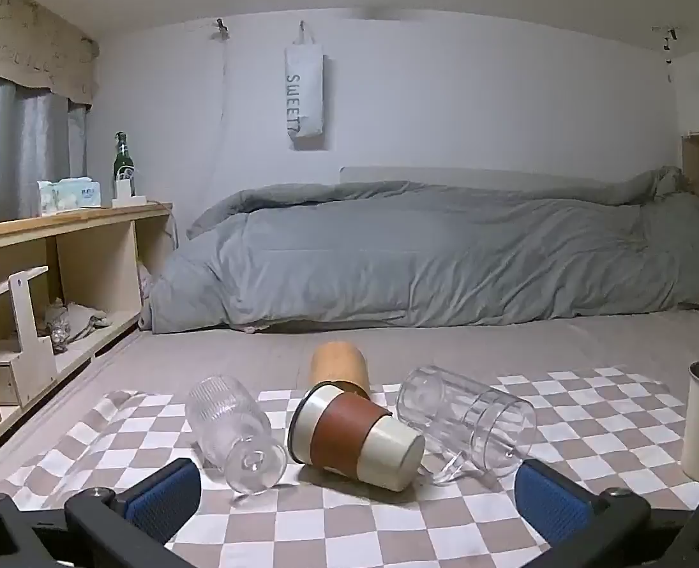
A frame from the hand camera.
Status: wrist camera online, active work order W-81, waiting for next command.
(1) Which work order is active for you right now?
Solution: W-81
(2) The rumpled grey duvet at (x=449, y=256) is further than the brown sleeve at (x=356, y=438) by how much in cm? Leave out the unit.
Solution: 85.1
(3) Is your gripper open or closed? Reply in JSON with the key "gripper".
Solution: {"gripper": "open"}
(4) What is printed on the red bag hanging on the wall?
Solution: The bag is white; it says "SWEET".
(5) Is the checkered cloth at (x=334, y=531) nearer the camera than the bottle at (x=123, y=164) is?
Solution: Yes
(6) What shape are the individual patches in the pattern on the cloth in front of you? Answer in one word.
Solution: Square
